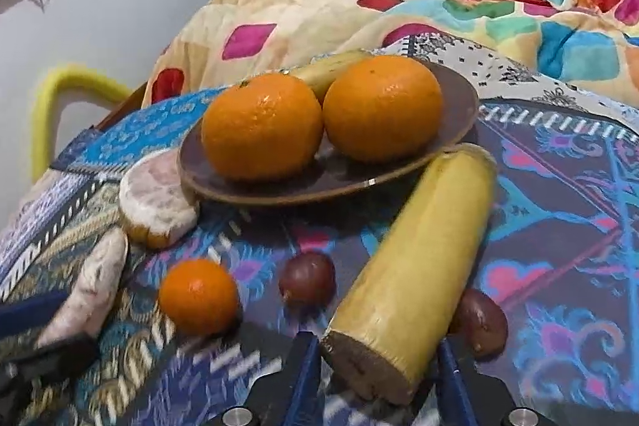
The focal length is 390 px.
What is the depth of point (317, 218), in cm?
19.2
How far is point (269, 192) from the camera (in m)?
0.19
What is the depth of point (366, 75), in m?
0.18
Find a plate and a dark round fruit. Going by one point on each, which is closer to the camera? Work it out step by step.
Plate: at (332, 174), depth ≈ 20.3 cm
Dark round fruit: at (309, 273), depth ≈ 14.8 cm
Compare the depths: 14.8 < 20.3
Closer to the camera: dark round fruit
